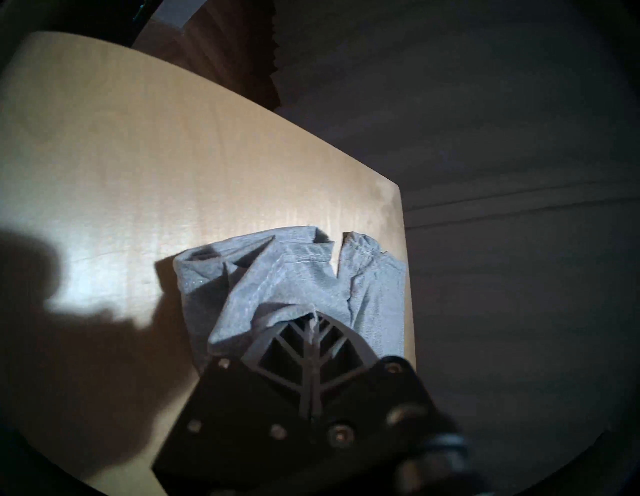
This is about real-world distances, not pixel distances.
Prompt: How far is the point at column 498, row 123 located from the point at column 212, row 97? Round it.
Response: 103 centimeters

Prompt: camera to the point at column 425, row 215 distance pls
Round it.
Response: 96 centimeters

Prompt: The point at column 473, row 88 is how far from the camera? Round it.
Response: 81 centimeters

